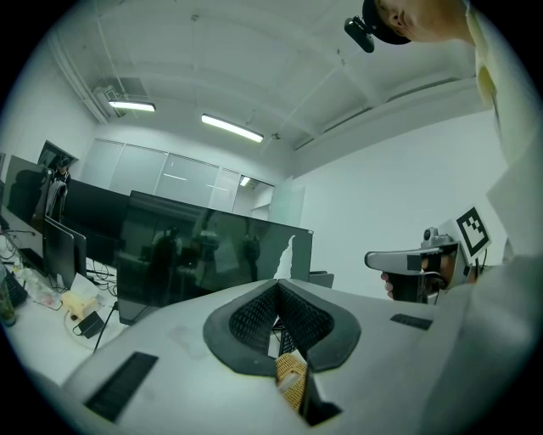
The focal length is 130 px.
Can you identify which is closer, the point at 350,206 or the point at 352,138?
the point at 350,206

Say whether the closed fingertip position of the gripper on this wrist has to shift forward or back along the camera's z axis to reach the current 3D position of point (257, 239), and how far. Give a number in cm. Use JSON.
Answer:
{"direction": "forward", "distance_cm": 27.4}

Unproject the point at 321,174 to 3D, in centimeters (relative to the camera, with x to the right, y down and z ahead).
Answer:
(88.6, -76.9, 219.8)

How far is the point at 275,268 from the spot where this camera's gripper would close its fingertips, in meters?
0.310

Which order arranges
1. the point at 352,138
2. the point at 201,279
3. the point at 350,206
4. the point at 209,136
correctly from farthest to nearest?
the point at 209,136 → the point at 352,138 → the point at 350,206 → the point at 201,279

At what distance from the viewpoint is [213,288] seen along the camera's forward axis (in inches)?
11.76

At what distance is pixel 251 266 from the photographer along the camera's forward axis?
36.1 cm

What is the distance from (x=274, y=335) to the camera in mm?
415

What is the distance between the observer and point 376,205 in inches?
48.98

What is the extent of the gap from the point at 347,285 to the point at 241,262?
1.521 m

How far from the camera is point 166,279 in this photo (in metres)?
0.244

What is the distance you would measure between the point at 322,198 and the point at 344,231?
2.348 ft

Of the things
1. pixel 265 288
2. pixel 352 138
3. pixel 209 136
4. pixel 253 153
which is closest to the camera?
pixel 265 288

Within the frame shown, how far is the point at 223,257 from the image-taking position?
1.071ft

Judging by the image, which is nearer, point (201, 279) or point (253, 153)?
point (201, 279)

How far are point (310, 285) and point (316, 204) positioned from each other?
217.6 cm

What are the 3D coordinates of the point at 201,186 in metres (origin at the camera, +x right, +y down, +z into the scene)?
(-1.468, -0.614, 2.375)

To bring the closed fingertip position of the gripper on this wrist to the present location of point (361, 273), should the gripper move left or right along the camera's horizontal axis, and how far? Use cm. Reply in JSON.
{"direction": "right", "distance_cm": 97.7}

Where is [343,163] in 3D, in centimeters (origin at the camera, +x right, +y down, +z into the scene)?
(110.9, -84.6, 180.9)

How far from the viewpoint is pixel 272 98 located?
6.187ft

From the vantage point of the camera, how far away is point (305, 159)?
285.7cm

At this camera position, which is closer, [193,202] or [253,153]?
[193,202]

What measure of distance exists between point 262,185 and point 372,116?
271.9 cm

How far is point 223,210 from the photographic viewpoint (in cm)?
260.1

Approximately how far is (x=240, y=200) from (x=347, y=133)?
2.621 m

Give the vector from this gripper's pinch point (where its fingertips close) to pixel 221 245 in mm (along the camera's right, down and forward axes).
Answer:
(-148, 26, 219)

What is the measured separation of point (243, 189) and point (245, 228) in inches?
110.17
